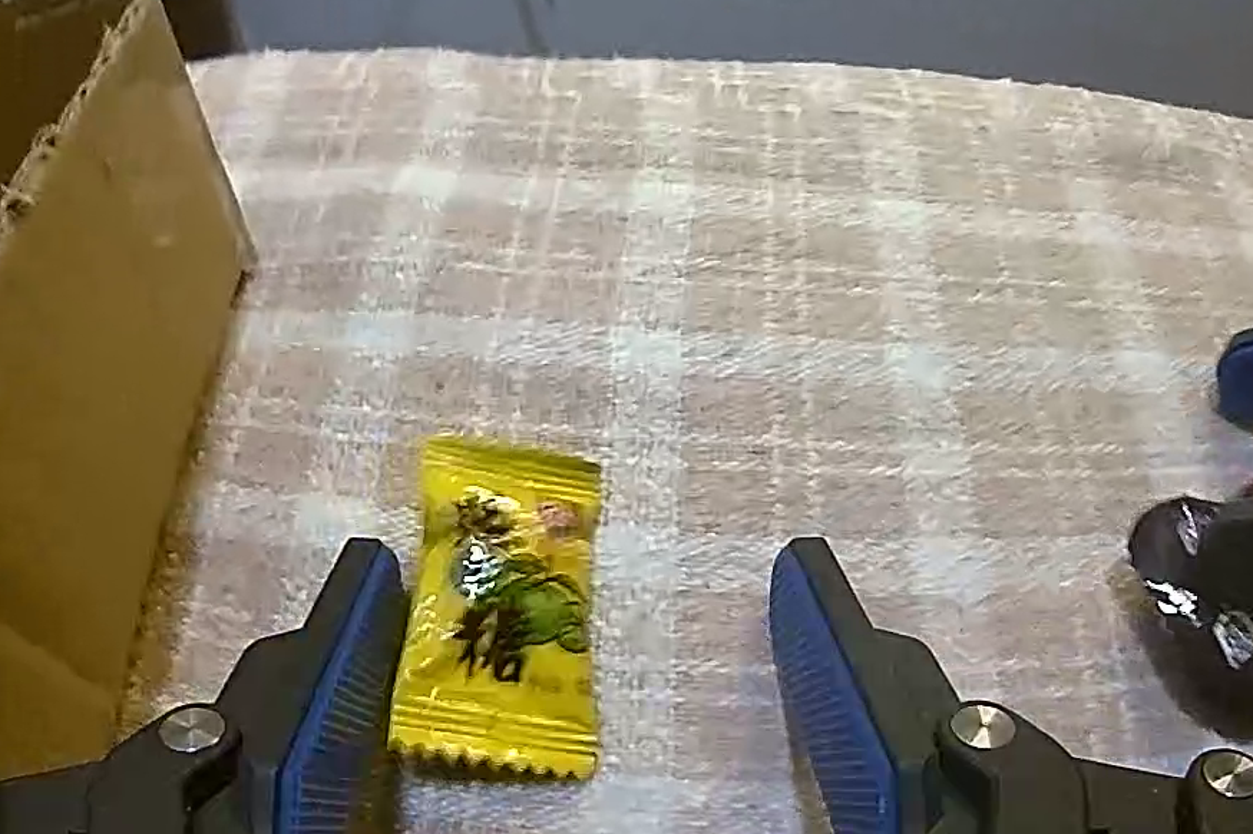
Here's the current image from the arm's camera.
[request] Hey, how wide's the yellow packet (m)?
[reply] 0.024 metres
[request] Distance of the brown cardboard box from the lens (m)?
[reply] 0.093 metres
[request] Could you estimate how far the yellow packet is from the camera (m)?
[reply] 0.109 metres
